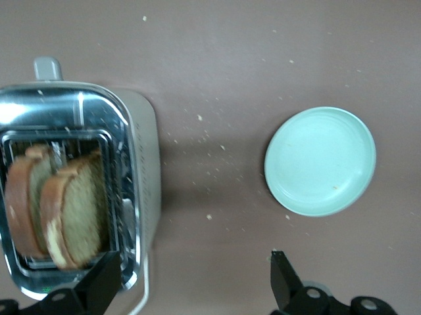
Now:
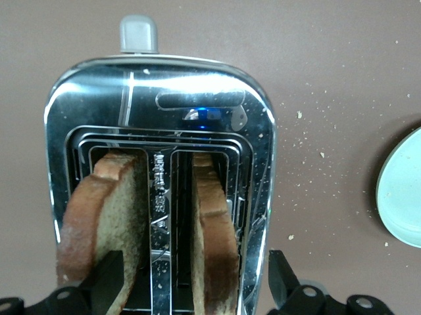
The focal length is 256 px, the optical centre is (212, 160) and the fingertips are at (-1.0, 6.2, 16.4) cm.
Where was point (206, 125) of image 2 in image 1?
[81, 122]
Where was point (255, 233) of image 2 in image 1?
[127, 192]
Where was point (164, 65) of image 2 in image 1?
[50, 88]
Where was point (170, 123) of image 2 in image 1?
[58, 122]
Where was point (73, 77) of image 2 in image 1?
out of view
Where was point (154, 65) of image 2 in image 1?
[45, 88]
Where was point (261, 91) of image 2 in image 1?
[114, 100]
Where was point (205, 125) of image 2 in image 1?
[80, 122]
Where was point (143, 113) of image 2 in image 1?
[41, 117]
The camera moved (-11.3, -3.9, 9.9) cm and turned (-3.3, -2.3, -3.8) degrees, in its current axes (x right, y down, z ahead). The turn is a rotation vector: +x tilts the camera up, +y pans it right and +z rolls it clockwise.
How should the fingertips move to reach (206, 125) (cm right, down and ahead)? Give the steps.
Same point in image 1: (81, 122)
Lens distortion: small
Without the rotation = (81, 122) rotated by (3.3, 2.3, 3.8) degrees = (96, 99)
Disparity in x = 96 - 206 = -110 px
Pixels from centre = 96 - 212 = -116 px
Depth = (focal length * move right - pixels from centre * move ahead) / disparity = (256 * (-11.3) - (-116) * 9.9) / (-110) = (-2892.8 - (-1148.4)) / (-110) = -1744.4 / (-110) = 15.9 cm
Right of the camera = (x - centre x) * depth / focal length = (206 - 212) * 15.9 / 256 = -0.4 cm
Down from the camera = (y - centre y) * depth / focal length = (125 - 160) * 15.9 / 256 = -2.2 cm
From the fingertips = (right, down, depth) - fingertips = (-0.4, -2.2, 15.9) - (-1.0, 6.2, 16.4) = (0.6, -8.4, -0.5) cm
Between the fingers? no
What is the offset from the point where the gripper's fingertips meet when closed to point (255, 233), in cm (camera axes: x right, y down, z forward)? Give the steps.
Same point in image 1: (127, 192)
Lens distortion: small
Without the rotation = (127, 192) rotated by (3.3, 2.3, 3.8) degrees = (137, 172)
Disparity in x = 137 - 255 = -118 px
Pixels from centre = 137 - 212 = -75 px
Depth = (focal length * move right - pixels from centre * move ahead) / disparity = (256 * (-11.3) - (-75) * 9.9) / (-118) = (-2892.8 - (-742.5)) / (-118) = -2150.3 / (-118) = 18.2 cm
Right of the camera = (x - centre x) * depth / focal length = (255 - 212) * 18.2 / 256 = 3.1 cm
Down from the camera = (y - centre y) * depth / focal length = (233 - 160) * 18.2 / 256 = 5.2 cm
From the fingertips = (right, down, depth) - fingertips = (3.1, 5.2, 18.2) - (-1.0, 6.2, 16.4) = (4.1, -1.0, 1.8) cm
Between the fingers? no
